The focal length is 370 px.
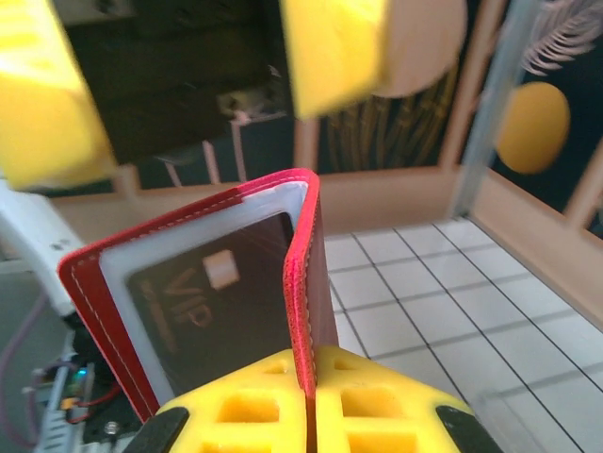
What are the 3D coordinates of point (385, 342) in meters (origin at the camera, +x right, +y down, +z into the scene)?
(0.131, 0.173, 0.576)

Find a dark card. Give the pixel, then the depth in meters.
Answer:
(212,293), 0.147 meters

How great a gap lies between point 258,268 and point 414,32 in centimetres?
69.5

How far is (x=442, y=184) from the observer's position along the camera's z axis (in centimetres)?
90.2

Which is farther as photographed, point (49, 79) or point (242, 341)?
point (242, 341)

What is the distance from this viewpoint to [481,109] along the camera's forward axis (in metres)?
0.810

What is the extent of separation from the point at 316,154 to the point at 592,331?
57.8cm

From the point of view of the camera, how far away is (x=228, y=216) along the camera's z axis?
137 mm

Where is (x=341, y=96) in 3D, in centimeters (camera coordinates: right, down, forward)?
(1.4, -4.5, 12.6)

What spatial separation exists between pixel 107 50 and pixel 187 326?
0.354ft

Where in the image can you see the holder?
(187,275)

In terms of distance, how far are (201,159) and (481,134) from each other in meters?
0.617

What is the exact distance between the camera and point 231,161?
28.54 inches

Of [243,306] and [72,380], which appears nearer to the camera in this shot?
[243,306]

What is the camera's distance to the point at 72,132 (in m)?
0.075

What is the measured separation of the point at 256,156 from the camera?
0.734 m

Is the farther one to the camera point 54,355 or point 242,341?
point 54,355

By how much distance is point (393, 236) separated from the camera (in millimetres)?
816

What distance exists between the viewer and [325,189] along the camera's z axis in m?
0.817
